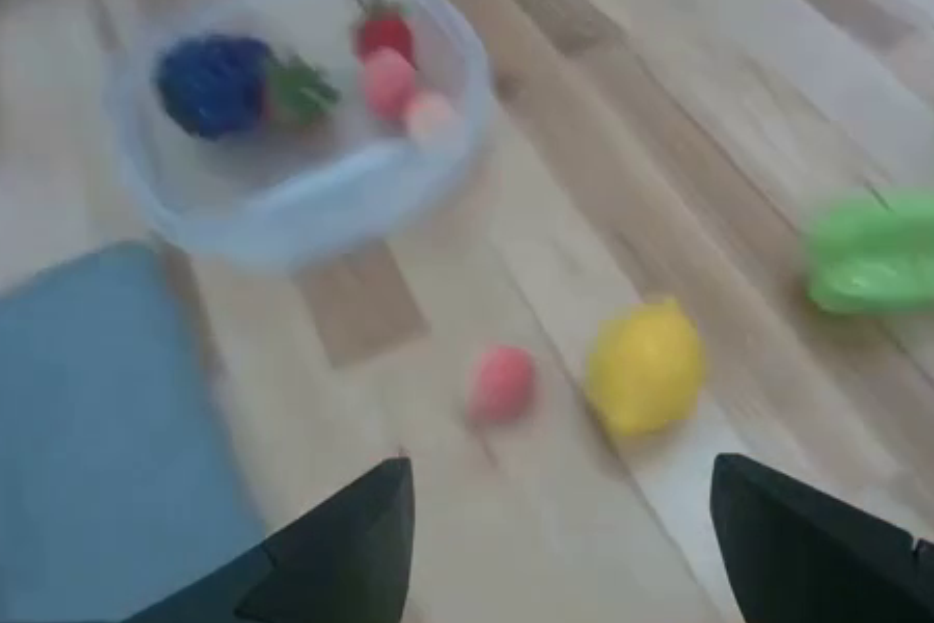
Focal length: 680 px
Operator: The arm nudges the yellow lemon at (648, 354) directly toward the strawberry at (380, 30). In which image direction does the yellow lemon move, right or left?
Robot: left
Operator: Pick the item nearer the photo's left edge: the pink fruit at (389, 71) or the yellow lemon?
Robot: the pink fruit
